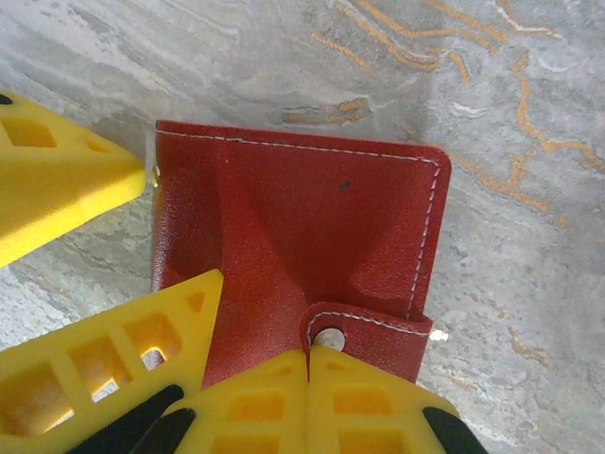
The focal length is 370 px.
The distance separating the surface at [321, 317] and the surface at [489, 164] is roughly 6.0 centimetres.
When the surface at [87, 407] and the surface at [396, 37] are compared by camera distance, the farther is the surface at [396, 37].
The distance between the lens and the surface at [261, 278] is 10.5 centimetres.
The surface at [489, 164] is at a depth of 9.7 centimetres.
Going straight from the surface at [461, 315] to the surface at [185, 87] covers 10.5 centimetres.
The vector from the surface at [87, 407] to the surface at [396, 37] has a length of 10.4 centimetres.
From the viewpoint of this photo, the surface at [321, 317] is 9.9 centimetres away.
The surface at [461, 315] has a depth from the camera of 10.9 centimetres.
